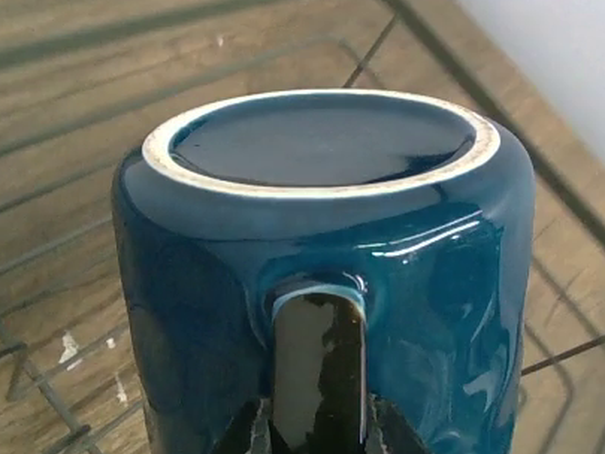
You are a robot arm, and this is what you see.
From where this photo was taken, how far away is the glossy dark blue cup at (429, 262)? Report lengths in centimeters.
Around 9 cm.
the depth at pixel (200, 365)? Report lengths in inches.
Maybe 4 in.
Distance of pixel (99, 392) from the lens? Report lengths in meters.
Around 0.25 m.
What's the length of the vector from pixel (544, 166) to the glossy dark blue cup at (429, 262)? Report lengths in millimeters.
Somewhere around 459 mm.
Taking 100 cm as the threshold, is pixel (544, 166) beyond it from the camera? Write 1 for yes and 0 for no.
0
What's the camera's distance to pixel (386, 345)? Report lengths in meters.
About 0.09 m from the camera.
